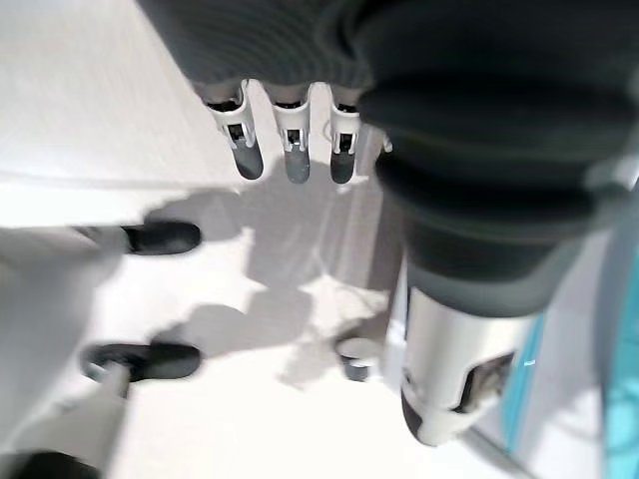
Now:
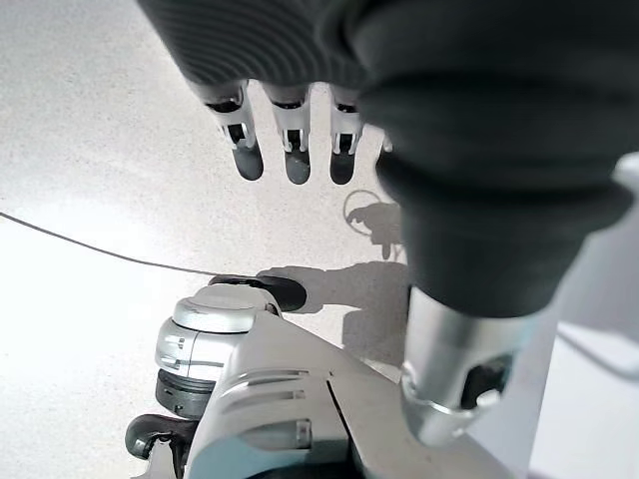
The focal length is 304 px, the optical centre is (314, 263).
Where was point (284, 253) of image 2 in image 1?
[222, 162]
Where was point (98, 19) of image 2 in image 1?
out of view
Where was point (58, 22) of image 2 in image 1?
out of view
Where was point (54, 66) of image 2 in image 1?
out of view
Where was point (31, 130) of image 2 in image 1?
out of view
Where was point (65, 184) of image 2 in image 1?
out of view
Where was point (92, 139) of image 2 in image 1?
out of view
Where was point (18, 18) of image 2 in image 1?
out of view
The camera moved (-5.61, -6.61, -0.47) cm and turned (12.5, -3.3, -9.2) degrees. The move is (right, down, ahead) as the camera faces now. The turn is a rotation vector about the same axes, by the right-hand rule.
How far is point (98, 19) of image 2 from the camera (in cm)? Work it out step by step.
Match in image 1: out of view, so can't triangulate
Depth by eye ≈ 57.5 cm
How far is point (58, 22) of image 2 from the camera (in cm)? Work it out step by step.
Match in image 1: out of view, so can't triangulate
Depth by eye ≈ 56.0 cm
